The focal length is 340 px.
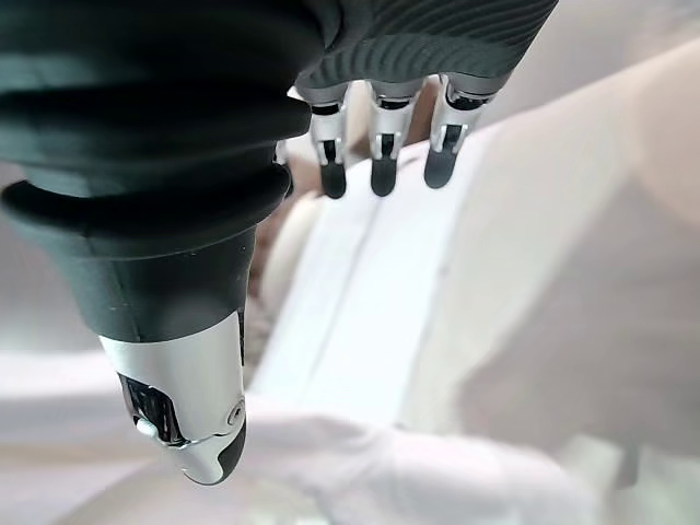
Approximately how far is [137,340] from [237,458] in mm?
54

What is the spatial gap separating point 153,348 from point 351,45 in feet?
0.22

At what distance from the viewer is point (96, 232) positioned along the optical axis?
0.147ft

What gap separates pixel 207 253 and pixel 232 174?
1.3cm

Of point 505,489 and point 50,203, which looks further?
point 505,489

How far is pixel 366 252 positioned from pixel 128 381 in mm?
686

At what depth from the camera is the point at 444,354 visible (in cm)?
39.4

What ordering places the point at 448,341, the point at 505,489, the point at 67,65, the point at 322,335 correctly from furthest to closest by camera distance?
the point at 322,335
the point at 448,341
the point at 505,489
the point at 67,65

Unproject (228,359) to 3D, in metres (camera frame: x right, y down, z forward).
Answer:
(-0.022, 0.017, 0.072)

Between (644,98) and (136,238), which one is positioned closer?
(136,238)

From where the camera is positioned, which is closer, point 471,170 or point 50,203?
point 50,203

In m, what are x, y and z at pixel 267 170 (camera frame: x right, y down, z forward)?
(-0.012, -0.019, 0.060)

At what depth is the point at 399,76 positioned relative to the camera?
0.09 meters

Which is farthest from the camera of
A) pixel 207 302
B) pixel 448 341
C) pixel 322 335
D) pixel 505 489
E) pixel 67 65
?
pixel 322 335

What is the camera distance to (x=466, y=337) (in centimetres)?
37.3

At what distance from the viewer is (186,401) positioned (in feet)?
0.23

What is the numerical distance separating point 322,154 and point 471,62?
7.2 cm

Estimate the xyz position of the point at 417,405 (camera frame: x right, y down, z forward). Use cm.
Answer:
(9.9, 15.1, 40.7)

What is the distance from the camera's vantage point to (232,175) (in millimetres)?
54

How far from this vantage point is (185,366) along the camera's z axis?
0.07m

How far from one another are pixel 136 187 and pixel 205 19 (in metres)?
0.02

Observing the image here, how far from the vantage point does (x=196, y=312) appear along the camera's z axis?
61 millimetres

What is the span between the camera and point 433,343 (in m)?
0.42
